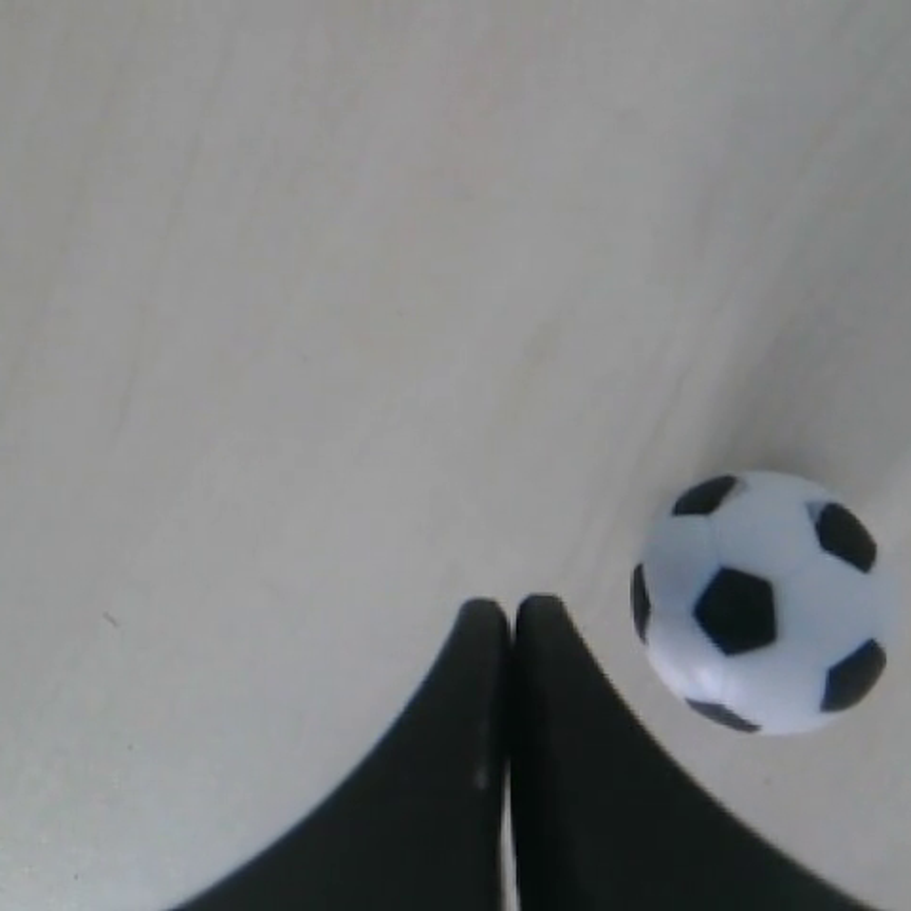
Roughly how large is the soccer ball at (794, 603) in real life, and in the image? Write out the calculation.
Actual size ≈ 3.3 cm
Opposite edges: (632, 603), (892, 603)
Apparent size = 892 - 632 = 260 px
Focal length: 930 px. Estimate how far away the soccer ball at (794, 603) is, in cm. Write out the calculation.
Distance from the camera = focal length · actual size / apparent size = 930 · 3.3 / 260 = 11.8 cm
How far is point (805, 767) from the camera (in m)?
0.159
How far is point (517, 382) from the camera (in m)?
0.140
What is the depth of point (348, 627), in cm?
15.4
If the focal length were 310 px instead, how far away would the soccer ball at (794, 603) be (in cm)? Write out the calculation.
Distance from the camera = focal length · actual size / apparent size = 310 · 3.3 / 260 = 3.9 cm
